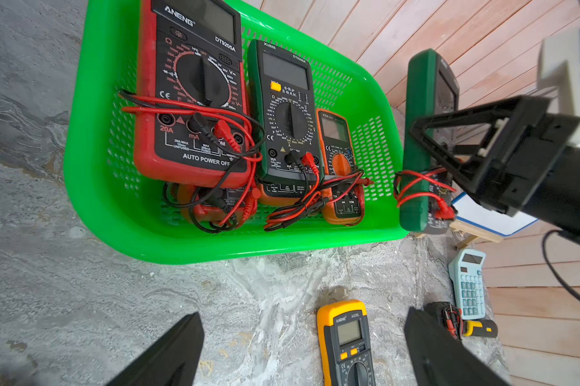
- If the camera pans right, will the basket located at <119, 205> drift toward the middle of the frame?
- no
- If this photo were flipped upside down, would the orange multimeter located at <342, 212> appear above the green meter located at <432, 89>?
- yes
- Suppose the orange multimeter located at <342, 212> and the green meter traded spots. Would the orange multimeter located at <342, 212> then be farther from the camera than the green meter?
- no
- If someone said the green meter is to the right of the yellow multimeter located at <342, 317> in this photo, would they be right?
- yes
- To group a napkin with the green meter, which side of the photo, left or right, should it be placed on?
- right
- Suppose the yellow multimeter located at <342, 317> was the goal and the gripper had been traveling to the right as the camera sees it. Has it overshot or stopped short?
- stopped short
